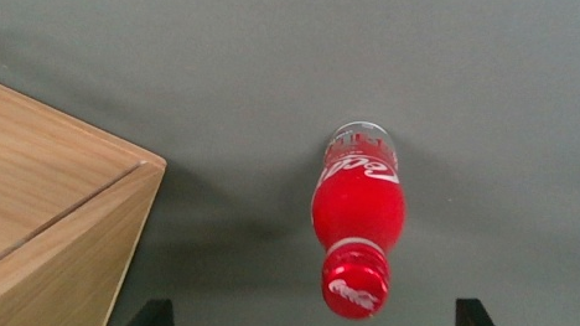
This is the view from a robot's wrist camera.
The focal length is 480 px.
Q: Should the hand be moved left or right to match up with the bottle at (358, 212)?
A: Right
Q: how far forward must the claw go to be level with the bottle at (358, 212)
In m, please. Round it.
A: Roughly 0.08 meters
